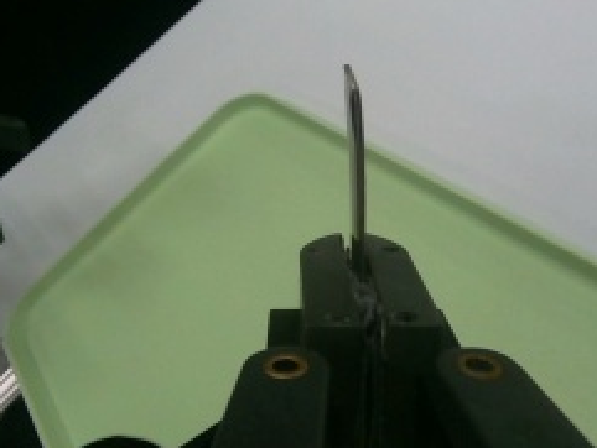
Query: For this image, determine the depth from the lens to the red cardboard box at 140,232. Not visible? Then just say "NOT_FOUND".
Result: NOT_FOUND
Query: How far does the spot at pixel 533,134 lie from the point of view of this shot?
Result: 31.1 cm
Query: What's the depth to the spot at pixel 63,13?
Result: 91.6 cm
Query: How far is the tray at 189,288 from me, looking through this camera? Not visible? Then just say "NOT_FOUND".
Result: 35.4 cm
